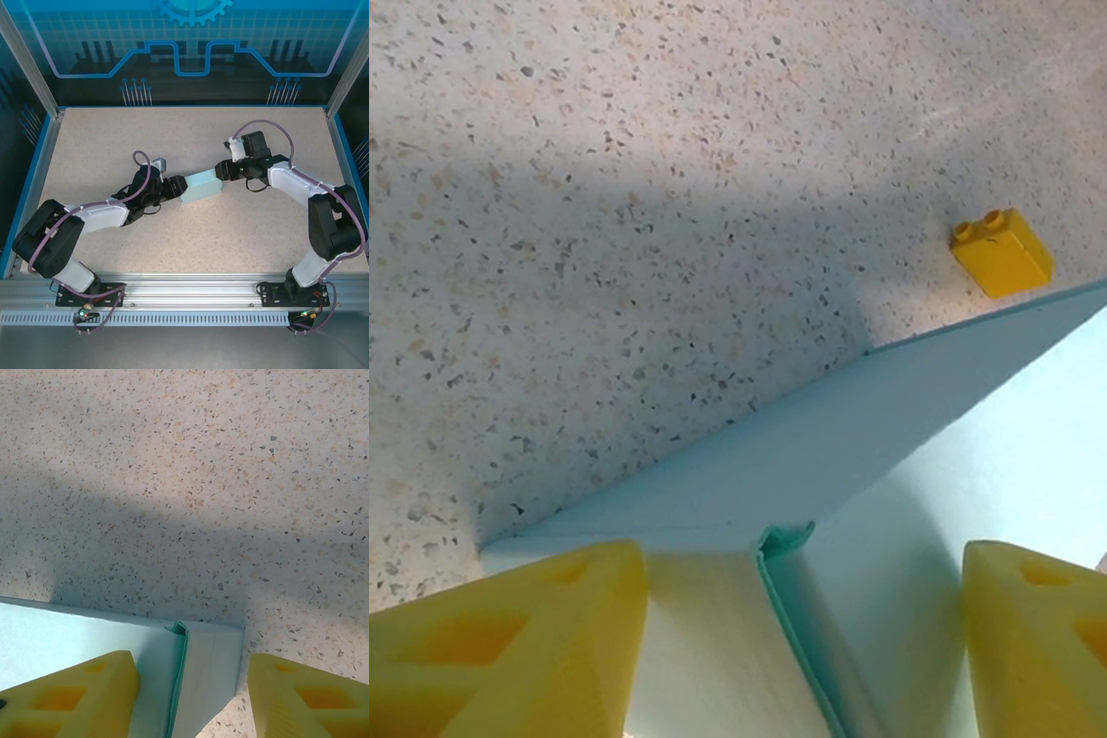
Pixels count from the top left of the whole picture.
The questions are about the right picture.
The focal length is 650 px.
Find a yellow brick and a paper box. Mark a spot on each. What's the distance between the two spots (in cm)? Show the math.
Yellow brick: pixel (999, 253), depth: about 29.9 cm
Paper box: pixel (923, 456), depth: about 10.2 cm
Offset in the image plane: about 9.5 cm
Depth offset = 29.9 - 10.2 = 19.7 cm
Distance = sqrt(offset in the image plane^2 + depth offset^2) = sqrt(9.5^2 + 19.7^2) = 21.9 cm
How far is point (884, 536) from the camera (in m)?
0.089
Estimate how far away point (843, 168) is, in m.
0.267
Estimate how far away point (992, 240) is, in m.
0.294
